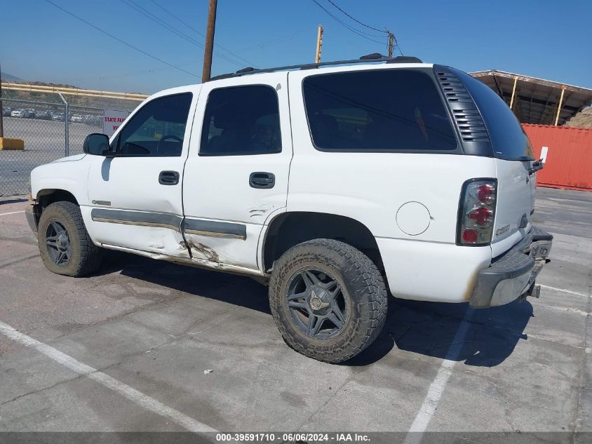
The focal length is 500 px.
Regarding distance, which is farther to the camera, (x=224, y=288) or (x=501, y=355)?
(x=224, y=288)

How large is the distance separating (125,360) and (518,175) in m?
3.06

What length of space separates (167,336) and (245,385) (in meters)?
1.03

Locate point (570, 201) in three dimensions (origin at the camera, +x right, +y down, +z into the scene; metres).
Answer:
(8.72, -0.65, 15.99)

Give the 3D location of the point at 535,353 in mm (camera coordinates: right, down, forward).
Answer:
(1948, 1067, 4096)

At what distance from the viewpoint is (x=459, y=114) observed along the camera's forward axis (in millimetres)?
3179

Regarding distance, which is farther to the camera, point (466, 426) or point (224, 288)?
point (224, 288)

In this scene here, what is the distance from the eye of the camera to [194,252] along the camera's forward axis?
4.30 m

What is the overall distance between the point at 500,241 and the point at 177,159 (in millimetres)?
2623

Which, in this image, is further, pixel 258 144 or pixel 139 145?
pixel 139 145

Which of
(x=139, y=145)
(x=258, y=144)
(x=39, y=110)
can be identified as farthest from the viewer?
(x=39, y=110)

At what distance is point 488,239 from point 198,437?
6.74 ft

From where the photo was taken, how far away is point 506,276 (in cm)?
310

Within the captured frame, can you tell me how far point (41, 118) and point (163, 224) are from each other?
767 inches

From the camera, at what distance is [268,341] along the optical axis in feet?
13.3

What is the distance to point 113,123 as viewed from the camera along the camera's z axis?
9846mm

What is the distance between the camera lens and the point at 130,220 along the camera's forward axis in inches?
181

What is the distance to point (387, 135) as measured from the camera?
3.40m

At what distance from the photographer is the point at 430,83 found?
3312 mm

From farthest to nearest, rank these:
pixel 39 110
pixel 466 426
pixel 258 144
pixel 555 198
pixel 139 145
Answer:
pixel 39 110
pixel 555 198
pixel 139 145
pixel 258 144
pixel 466 426

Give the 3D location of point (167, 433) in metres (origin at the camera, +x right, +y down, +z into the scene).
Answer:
(-0.71, 1.17, 2.80)

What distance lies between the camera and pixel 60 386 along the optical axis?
3200 mm

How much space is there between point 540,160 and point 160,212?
3274 mm
